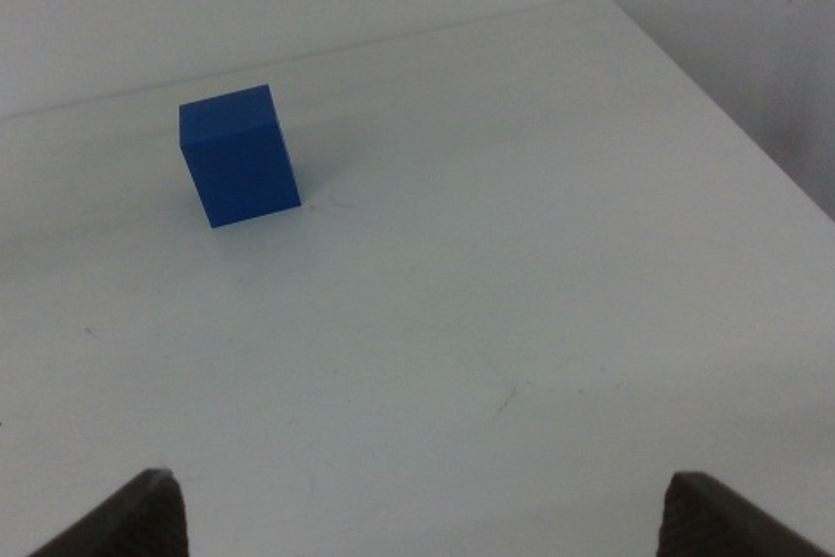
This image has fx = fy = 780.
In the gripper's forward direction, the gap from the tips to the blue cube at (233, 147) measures 31.1 centimetres.
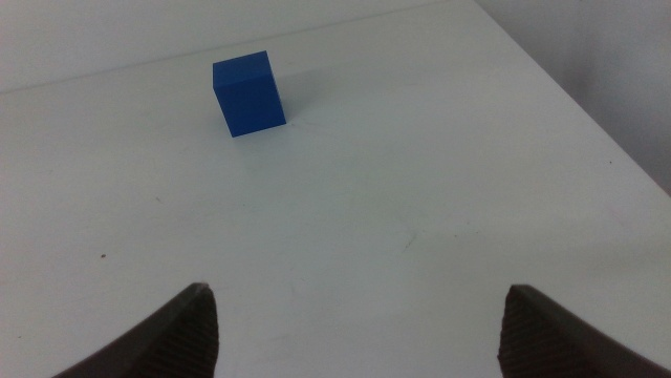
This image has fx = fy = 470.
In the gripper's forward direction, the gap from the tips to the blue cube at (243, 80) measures 30.8 centimetres.
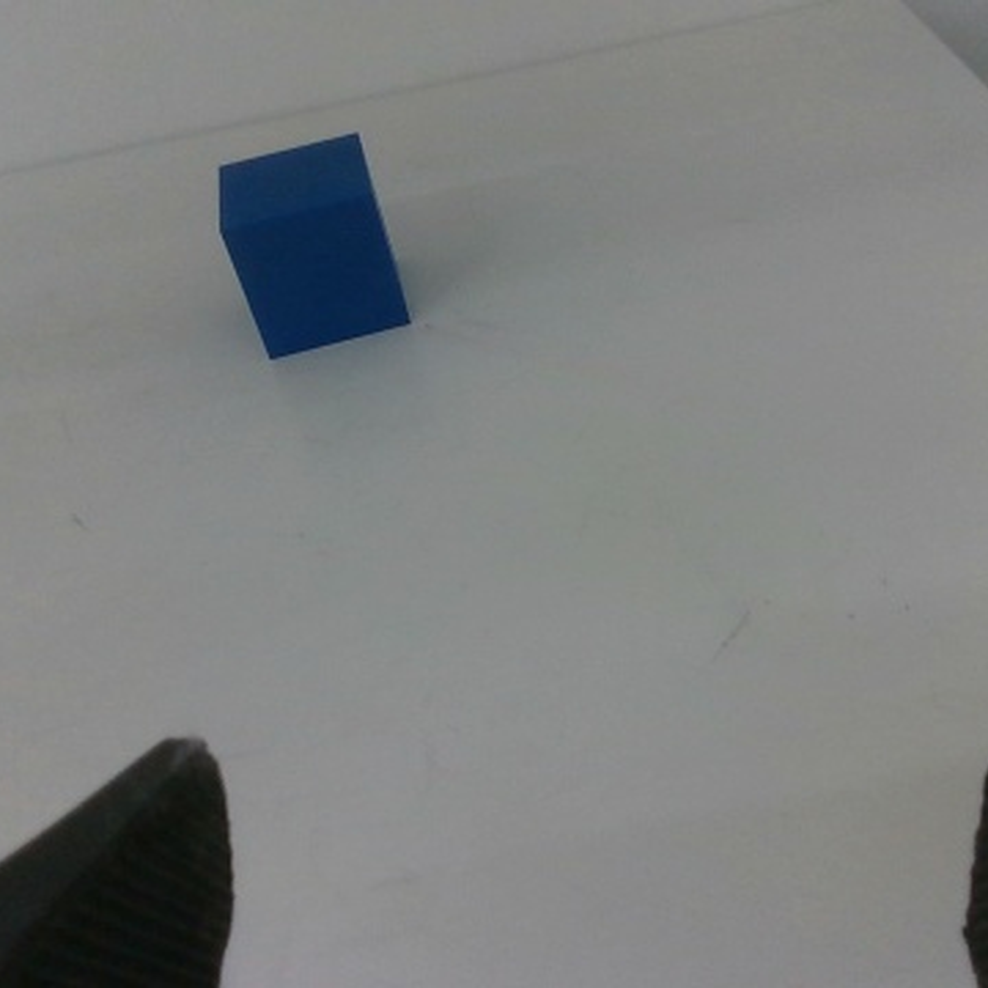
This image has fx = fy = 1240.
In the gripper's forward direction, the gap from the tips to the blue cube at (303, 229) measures 31.2 centimetres.
